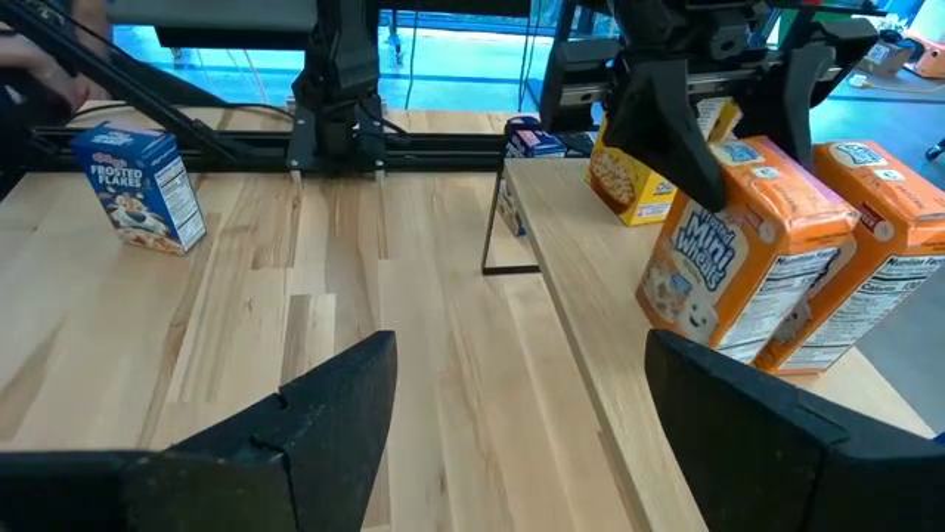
Prompt: Are the jaws nearer the orange box at <883, 263> or the yellow box at <635, 191>? Answer in JSON.
Response: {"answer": "orange box"}

